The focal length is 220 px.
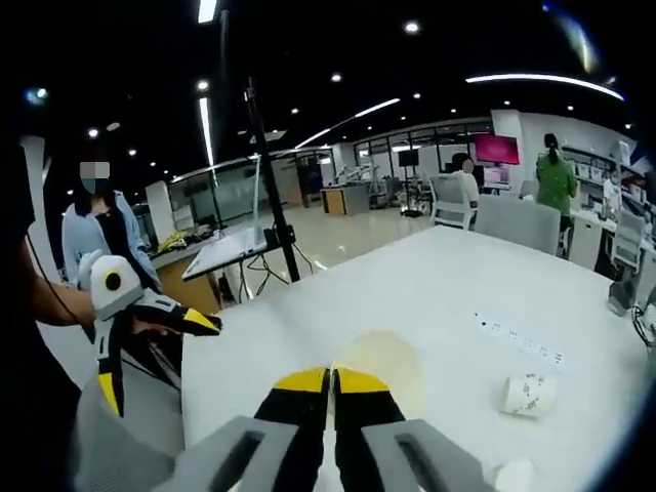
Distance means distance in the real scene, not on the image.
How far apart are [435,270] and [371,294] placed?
23.1 centimetres

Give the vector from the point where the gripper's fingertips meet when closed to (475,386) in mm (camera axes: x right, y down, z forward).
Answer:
(217, 137, 113)

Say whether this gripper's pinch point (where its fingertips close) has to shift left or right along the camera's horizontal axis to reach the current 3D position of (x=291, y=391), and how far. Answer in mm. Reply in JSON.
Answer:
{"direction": "left", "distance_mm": 27}

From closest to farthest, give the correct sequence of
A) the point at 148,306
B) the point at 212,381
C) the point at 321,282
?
1. the point at 148,306
2. the point at 212,381
3. the point at 321,282

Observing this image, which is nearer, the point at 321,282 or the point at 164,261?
the point at 321,282

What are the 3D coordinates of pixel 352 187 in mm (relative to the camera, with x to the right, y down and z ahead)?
(552, -1877, 4970)

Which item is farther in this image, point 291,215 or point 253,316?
point 291,215

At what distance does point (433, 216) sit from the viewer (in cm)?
208.8

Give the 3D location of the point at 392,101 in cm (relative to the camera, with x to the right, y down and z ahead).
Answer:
(123.9, -321.3, 323.3)

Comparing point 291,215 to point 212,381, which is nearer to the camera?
point 212,381

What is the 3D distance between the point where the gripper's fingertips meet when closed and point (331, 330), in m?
0.330

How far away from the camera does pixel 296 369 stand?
357mm

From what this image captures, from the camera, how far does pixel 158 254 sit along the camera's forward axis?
1.713 meters

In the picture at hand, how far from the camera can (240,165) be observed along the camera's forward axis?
220.16 inches

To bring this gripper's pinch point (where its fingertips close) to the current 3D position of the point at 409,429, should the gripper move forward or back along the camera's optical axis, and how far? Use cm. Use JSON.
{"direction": "back", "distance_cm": 7.9}

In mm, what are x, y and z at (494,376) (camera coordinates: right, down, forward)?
(271, 184, 240)

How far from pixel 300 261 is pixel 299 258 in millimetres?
150

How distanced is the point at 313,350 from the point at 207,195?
6621 millimetres

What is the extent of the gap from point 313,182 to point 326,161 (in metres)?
0.762

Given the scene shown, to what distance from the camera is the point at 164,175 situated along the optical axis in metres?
4.698

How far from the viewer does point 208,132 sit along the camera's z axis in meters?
3.051

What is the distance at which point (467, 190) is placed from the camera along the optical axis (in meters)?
1.621

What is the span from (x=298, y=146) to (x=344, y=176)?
1.671 meters

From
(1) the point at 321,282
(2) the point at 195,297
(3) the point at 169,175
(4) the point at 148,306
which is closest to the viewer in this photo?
(4) the point at 148,306

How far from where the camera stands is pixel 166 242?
1.847 m

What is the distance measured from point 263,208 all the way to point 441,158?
16.917 feet

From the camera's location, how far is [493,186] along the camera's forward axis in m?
2.027
